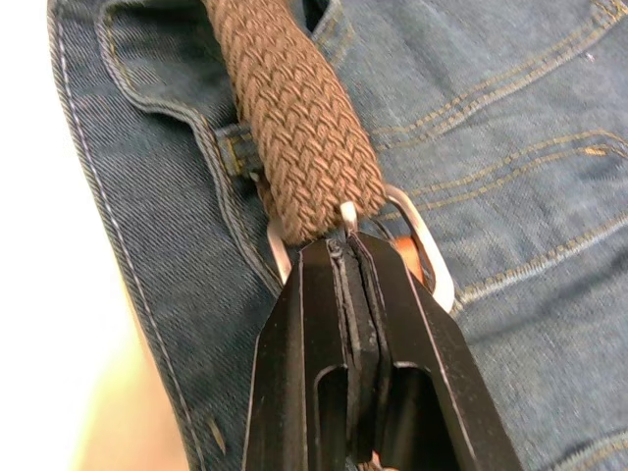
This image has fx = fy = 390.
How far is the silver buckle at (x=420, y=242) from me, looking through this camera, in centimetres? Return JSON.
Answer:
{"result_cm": 10.4}
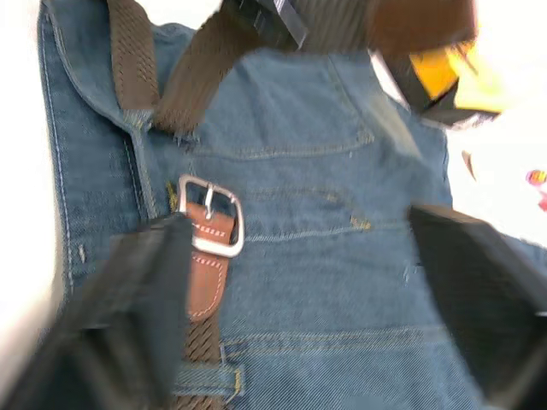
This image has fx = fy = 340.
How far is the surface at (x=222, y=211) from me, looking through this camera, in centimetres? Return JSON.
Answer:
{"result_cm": 20.0}
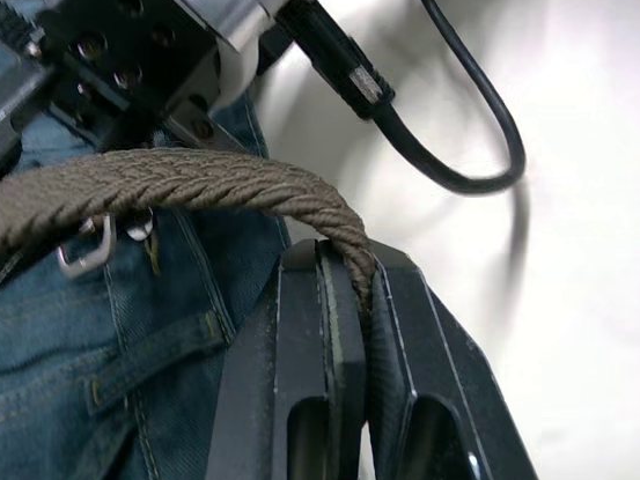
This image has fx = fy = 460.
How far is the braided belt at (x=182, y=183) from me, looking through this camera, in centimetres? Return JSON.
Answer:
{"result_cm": 7.1}
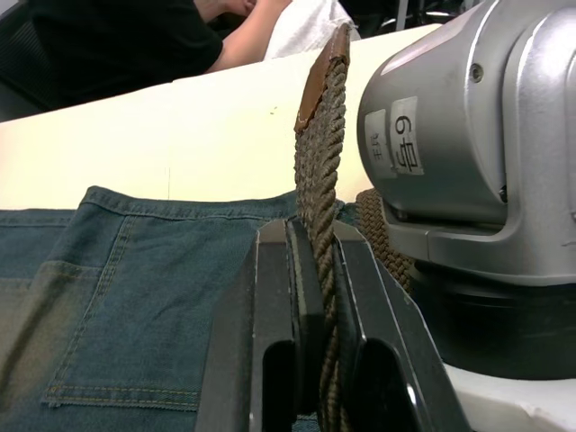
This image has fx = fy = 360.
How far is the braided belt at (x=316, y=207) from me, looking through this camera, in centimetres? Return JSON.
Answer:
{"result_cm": 7.7}
